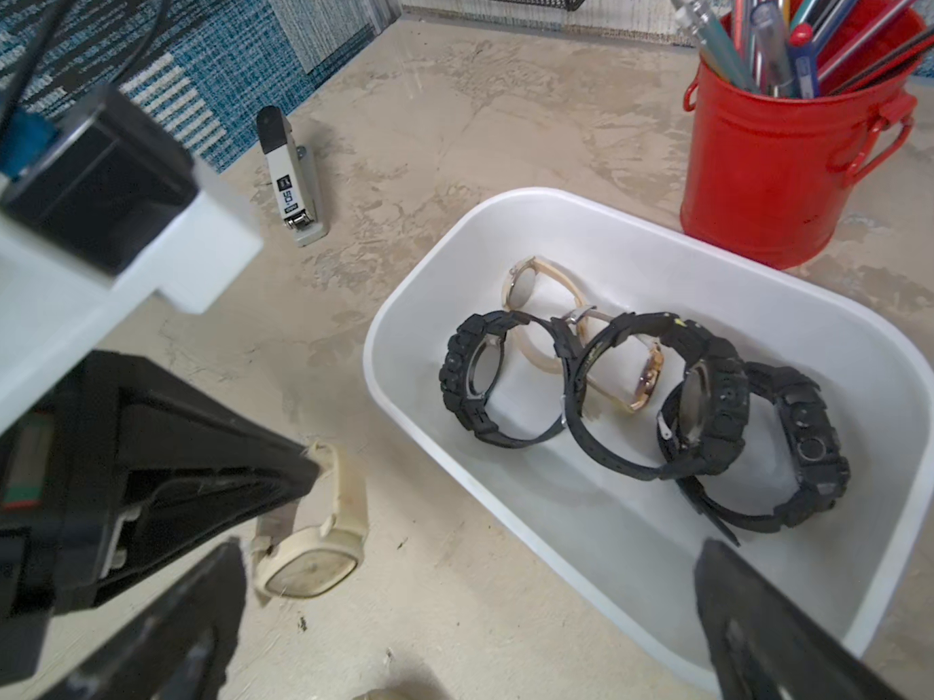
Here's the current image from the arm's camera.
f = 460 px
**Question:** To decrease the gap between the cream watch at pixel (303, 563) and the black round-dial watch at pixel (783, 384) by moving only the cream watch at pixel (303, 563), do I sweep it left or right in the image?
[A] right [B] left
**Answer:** A

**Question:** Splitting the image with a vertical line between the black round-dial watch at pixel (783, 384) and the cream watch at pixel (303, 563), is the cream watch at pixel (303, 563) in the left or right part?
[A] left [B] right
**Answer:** A

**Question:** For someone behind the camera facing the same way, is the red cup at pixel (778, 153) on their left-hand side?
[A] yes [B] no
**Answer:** B

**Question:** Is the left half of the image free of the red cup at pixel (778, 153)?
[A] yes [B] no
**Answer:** A

